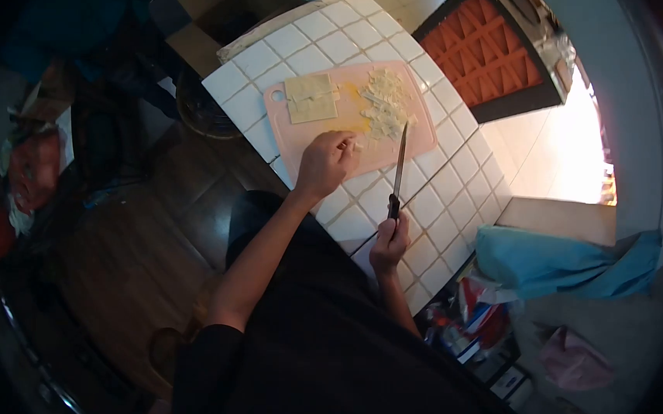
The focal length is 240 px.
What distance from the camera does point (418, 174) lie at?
1.676 ft

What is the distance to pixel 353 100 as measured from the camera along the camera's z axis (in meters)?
0.465

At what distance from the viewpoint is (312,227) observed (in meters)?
0.511

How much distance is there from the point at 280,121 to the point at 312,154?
4.27 inches

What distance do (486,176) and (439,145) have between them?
7.38 inches

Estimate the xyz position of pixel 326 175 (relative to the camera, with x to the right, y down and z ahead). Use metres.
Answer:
(-0.008, -0.053, 0.393)

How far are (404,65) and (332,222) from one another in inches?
16.32

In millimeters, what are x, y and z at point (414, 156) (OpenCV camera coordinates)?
(186, -114, 505)

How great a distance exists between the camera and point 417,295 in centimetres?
53.9

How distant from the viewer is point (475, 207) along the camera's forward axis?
0.557 meters

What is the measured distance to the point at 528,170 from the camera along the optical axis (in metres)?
1.722

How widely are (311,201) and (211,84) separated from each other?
0.339 m

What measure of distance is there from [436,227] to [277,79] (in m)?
0.492

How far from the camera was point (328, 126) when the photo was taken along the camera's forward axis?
0.459 meters

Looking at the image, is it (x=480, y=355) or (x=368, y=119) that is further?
(x=480, y=355)

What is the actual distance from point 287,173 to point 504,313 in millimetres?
1031

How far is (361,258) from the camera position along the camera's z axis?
0.495 metres

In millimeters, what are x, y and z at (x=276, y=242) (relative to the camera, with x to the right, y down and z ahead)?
(-86, 56, 369)

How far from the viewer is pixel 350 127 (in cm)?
46.8
